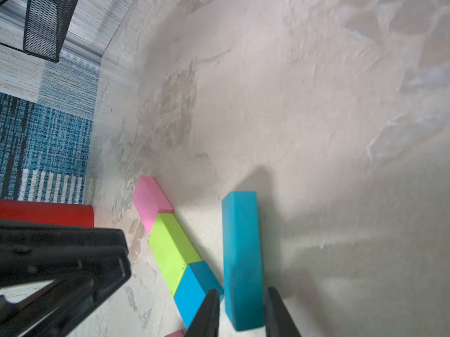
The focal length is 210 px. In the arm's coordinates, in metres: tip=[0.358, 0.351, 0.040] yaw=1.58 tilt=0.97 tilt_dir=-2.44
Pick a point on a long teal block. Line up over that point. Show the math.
Long teal block: at (242, 253)
Spot straight below the gripper: (252, 300)
Offset right in the picture ≈ -0.008 m
Offset up in the picture ≈ 0.019 m
Picture right, in the arm's axes = (cos(yaw), sin(yaw)) = (cos(1.58), sin(1.58)) = (-0.009, 1.000)
Picture up, in the arm's axes = (-sin(yaw), cos(yaw)) = (-1.000, -0.009)
Move = offset right × picture right + offset up × picture up = -0.008 × (-0.009, 1.000) + 0.019 × (-1.000, -0.009) = (-0.019, -0.008) m
Target = tip + move = (0.358, 0.351) + (-0.019, -0.008) = (0.339, 0.343) m
Length of the move = √((-0.019)² + (-0.008)²) = 0.021 m
Lined up to begin with (within 0.02 m)? 0.021 ≥ 0.02, so no
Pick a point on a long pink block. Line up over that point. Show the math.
Long pink block: at (151, 202)
Spot straight below the gripper: (252, 300)
Offset right in the picture ≈ -0.124 m
Offset up in the picture ≈ 0.055 m
Picture right, in the arm's axes = (cos(yaw), sin(yaw)) = (cos(1.58), sin(1.58)) = (-0.009, 1.000)
Picture up, in the arm's axes = (-sin(yaw), cos(yaw)) = (-1.000, -0.009)
Move = offset right × picture right + offset up × picture up = -0.124 × (-0.009, 1.000) + 0.055 × (-1.000, -0.009) = (-0.054, -0.124) m
Target = tip + move = (0.358, 0.351) + (-0.054, -0.124) = (0.304, 0.227) m
Length of the move = √((-0.054)² + (-0.124)²) = 0.135 m
Lined up to begin with (within 0.02 m)? 0.135 ≥ 0.02, so no
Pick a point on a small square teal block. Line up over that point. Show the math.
Small square teal block: at (199, 279)
Spot straight below the gripper: (252, 300)
Offset right in the picture ≈ -0.050 m
Offset up in the picture ≈ 0.001 m
Picture right, in the arm's axes = (cos(yaw), sin(yaw)) = (cos(1.58), sin(1.58)) = (-0.009, 1.000)
Picture up, in the arm's axes = (-sin(yaw), cos(yaw)) = (-1.000, -0.009)
Move = offset right × picture right + offset up × picture up = -0.050 × (-0.009, 1.000) + 0.001 × (-1.000, -0.009) = (-0.001, -0.050) m
Target = tip + move = (0.358, 0.351) + (-0.001, -0.050) = (0.357, 0.301) m
Length of the move = √((-0.001)² + (-0.050)²) = 0.050 m
Lined up to begin with (within 0.02 m)? 0.050 ≥ 0.02, so no
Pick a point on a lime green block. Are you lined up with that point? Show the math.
Lime green block: at (172, 247)
Spot straight below the gripper: (252, 300)
Offset right in the picture ≈ -0.083 m
Offset up in the picture ≈ 0.020 m
Picture right, in the arm's axes = (cos(yaw), sin(yaw)) = (cos(1.58), sin(1.58)) = (-0.009, 1.000)
Picture up, in the arm's axes = (-sin(yaw), cos(yaw)) = (-1.000, -0.009)
Move = offset right × picture right + offset up × picture up = -0.083 × (-0.009, 1.000) + 0.020 × (-1.000, -0.009) = (-0.019, -0.083) m
Target = tip + move = (0.358, 0.351) + (-0.019, -0.083) = (0.339, 0.268) m
Length of the move = √((-0.019)² + (-0.083)²) = 0.085 m
Lined up (within 0.02 m)? 0.085 ≥ 0.02, so no
